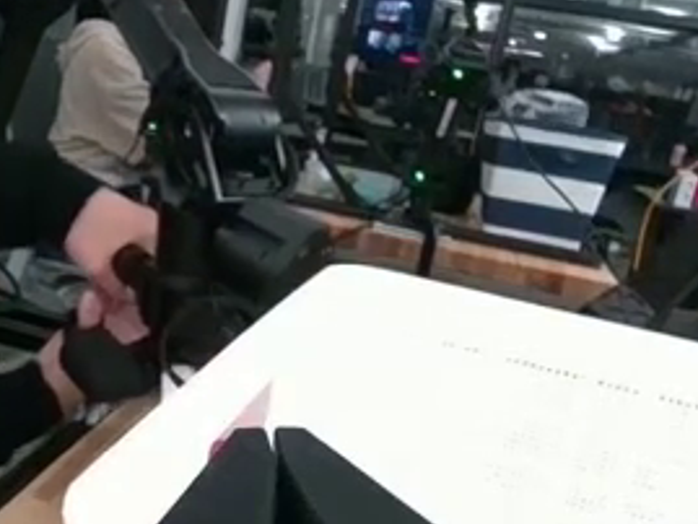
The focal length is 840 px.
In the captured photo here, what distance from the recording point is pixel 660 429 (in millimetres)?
419

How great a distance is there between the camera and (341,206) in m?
1.69

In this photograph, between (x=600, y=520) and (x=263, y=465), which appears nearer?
(x=263, y=465)

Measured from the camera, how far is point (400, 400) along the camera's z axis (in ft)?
1.44

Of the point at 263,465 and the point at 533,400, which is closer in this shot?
the point at 263,465

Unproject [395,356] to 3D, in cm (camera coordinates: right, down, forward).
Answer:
(2.2, 4.9, 43.7)

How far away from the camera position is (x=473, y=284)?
1.59 m

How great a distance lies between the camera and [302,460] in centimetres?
9.2

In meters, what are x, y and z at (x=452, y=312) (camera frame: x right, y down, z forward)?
(0.050, 0.026, 0.435)

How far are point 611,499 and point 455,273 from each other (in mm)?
1174

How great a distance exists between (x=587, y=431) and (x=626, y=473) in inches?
1.04

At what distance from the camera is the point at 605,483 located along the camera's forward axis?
422mm

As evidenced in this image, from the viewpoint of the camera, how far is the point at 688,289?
0.69 meters

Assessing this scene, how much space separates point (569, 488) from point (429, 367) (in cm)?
8.9

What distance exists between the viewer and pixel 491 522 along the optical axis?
0.43 meters

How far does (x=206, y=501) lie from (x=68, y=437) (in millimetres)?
605

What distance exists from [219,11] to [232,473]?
660mm

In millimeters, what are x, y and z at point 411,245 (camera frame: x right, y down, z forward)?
(107, -27, 1585)

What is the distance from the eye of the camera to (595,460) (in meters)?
0.42

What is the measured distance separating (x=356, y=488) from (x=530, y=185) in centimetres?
173.5
